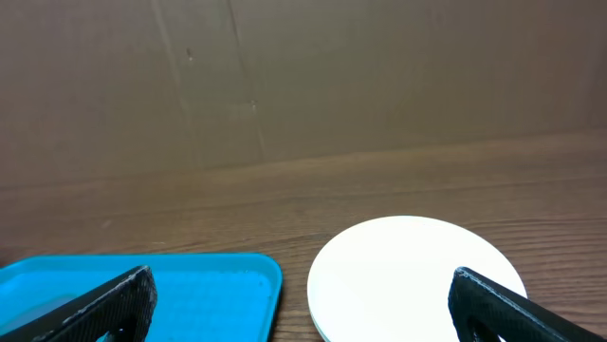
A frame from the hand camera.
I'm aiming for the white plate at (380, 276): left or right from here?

Right.

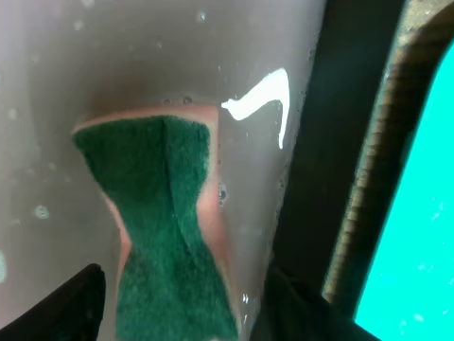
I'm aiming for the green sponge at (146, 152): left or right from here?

Left.

